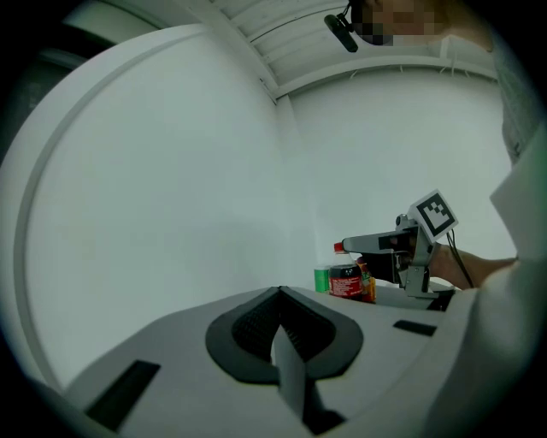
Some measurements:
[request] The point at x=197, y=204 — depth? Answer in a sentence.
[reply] The depth of the point at x=197, y=204 is 30.2 cm.
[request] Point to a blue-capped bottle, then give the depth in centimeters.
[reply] I'd need a view that shows the blue-capped bottle, and this one doesn't.
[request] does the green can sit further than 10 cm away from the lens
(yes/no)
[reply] yes
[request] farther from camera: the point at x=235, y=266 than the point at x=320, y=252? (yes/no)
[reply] no
